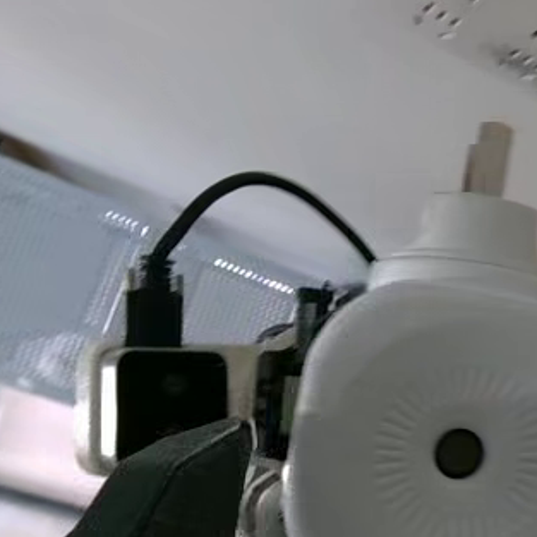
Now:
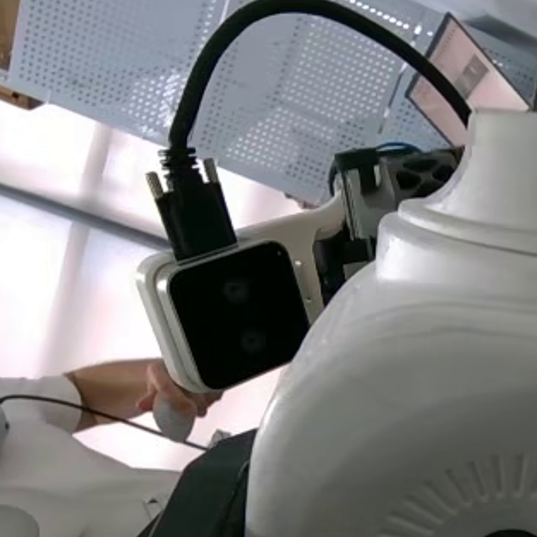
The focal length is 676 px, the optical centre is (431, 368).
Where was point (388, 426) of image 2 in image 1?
moved
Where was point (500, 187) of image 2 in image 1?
moved
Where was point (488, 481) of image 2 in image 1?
moved
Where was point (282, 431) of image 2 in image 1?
moved
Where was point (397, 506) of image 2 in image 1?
moved
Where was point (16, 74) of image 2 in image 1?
out of view
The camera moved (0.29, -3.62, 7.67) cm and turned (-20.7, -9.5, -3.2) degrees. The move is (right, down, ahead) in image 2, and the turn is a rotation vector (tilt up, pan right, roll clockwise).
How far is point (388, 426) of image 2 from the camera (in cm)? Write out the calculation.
Same point in image 1: it moved, so can't triangulate
Depth: about 6.3 cm
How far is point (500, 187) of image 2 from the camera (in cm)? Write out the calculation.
Same point in image 1: it moved, so can't triangulate
Depth: about 6.7 cm
